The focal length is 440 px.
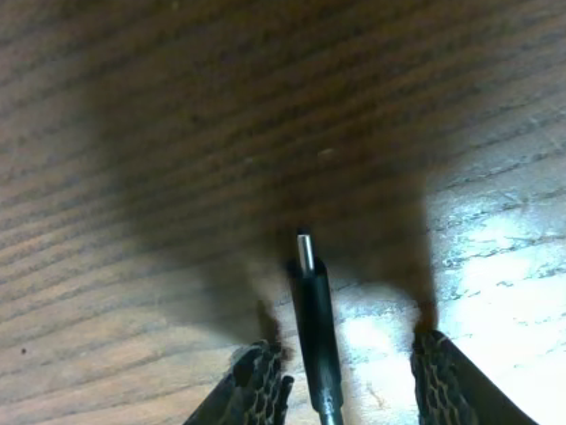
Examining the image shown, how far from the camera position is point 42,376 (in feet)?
0.366

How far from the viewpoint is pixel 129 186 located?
83mm

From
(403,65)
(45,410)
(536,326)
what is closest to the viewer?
(403,65)

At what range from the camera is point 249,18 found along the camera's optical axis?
66 mm

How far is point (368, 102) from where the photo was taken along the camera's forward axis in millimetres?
70

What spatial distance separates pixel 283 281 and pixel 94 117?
4.5 cm

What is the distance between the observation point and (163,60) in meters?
0.071

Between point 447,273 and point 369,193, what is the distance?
0.023m

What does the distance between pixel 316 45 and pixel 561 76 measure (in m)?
0.038

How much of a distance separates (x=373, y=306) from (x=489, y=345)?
1.10 inches

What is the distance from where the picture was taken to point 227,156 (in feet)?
0.254

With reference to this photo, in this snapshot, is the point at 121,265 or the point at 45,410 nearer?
the point at 121,265

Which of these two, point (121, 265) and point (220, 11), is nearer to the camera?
point (220, 11)

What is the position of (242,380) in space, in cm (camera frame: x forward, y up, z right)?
(8.0, -3.0, -0.7)

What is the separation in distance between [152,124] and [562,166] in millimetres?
70

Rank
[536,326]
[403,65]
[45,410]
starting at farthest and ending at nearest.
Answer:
[45,410]
[536,326]
[403,65]

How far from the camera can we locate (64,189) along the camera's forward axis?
8.5cm

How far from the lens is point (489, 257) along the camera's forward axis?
8.0 cm

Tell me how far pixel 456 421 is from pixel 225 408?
0.040m

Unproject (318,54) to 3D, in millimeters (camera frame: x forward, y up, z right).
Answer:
(67, 24, 6)

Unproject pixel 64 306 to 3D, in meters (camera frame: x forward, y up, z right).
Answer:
(0.099, -0.020, -0.046)

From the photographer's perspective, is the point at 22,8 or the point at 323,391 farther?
the point at 323,391

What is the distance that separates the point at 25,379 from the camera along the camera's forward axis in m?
0.113
